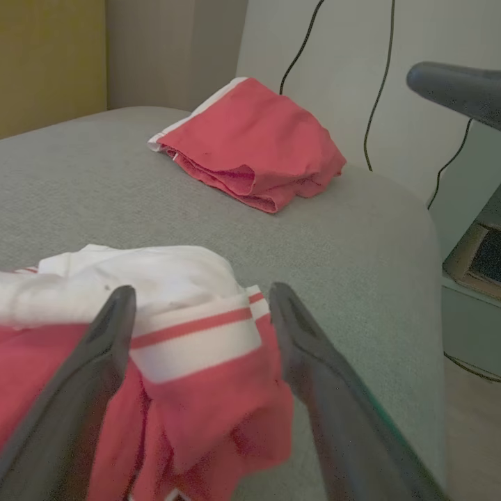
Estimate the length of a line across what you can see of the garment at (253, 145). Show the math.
True span ≈ 17.0 cm
Endpoints: (197, 108), (320, 191)
Span in the image = sqrt((320 - 197)^2 + (191 - 108)^2) = 148 px
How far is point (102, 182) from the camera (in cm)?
32.3
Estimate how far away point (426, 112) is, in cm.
64.4
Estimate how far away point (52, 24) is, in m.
0.497
